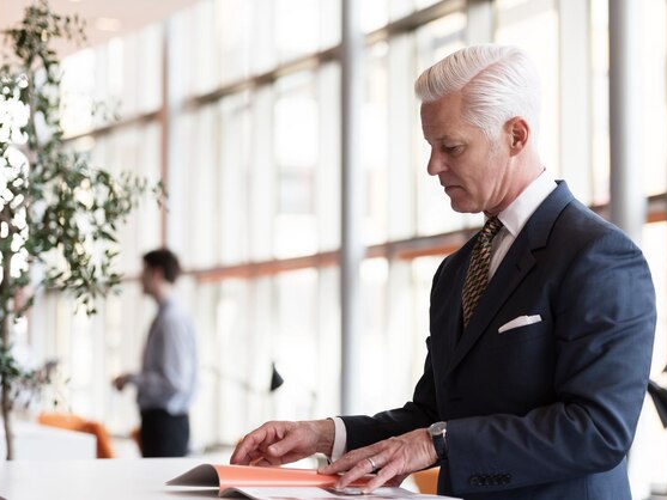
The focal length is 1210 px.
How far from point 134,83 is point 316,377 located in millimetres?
4878

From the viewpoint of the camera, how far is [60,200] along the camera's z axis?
4.46 m

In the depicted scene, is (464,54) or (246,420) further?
(246,420)

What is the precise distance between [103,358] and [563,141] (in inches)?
292

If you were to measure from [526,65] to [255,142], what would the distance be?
27.3ft

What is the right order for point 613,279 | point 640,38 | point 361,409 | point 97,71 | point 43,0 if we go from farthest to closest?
point 97,71, point 361,409, point 640,38, point 43,0, point 613,279

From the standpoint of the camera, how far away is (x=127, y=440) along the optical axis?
39.6 feet

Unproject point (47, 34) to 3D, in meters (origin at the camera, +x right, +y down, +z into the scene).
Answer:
(-1.11, -0.83, 4.67)

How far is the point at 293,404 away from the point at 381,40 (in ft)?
9.55

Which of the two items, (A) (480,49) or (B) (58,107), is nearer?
(A) (480,49)

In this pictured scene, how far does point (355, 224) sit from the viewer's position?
8694 millimetres

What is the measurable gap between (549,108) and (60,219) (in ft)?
11.5

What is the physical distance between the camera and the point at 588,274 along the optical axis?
6.27 ft

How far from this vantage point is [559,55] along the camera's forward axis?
6.94m

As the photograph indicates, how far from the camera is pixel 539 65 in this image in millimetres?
7144

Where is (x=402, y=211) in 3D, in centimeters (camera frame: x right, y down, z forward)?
(48, -27, 842)

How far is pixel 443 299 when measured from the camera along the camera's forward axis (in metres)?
2.28

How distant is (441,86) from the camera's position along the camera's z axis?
2.05 m

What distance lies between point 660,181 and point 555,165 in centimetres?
86

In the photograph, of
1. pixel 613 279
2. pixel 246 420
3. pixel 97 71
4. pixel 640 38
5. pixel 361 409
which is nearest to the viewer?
pixel 613 279

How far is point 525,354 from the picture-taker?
1.96 meters

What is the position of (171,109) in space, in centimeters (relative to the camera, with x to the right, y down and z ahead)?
(-156, -136, 1168)

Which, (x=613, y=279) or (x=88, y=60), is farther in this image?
(x=88, y=60)
